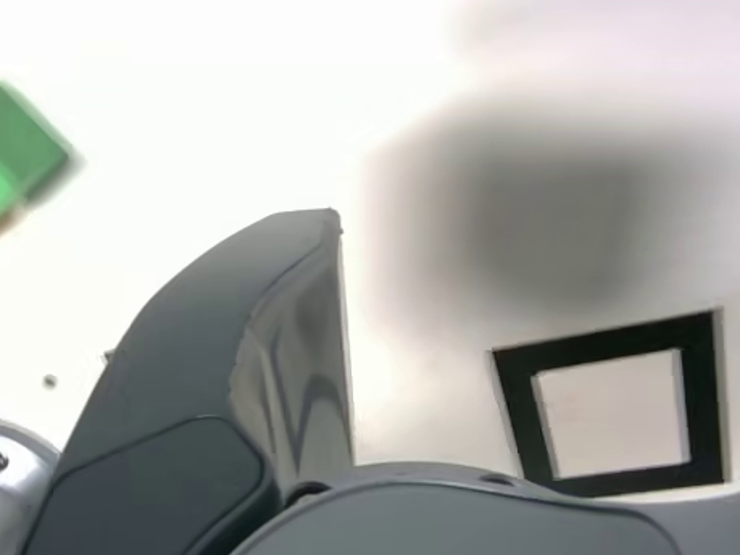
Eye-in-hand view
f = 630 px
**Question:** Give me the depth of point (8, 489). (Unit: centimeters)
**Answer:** 35.0 cm or so.

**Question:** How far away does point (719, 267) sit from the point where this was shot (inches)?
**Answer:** About 10.4 in from the camera.

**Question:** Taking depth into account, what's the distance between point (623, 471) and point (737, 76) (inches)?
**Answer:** It comes to 7.7 in.

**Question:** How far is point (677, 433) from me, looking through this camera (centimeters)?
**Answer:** Close to 31.0 cm.

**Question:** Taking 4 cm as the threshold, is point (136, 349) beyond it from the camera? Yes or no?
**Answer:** yes

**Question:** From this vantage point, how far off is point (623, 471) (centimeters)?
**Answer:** About 32.5 cm.

